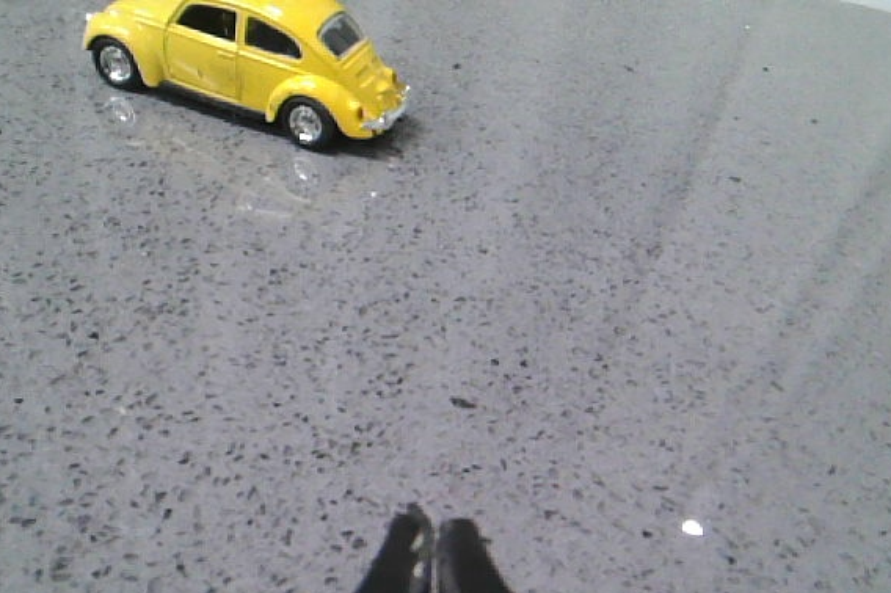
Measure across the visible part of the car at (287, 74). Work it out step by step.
True size: about 10.3 cm
Endpoints: (99, 74), (397, 74)
Size in pixels = 397 - 99 = 298 px
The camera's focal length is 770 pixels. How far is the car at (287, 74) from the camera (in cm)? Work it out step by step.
Distance = focal length * true size / size in pixels = 770 * 10.3 / 298 = 26.6 cm
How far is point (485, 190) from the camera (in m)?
0.260
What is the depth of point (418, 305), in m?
0.207
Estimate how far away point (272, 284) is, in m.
0.202
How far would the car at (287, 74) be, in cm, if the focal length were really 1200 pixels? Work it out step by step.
Distance = focal length * true size / size in pixels = 1200 * 10.3 / 298 = 41.5 cm
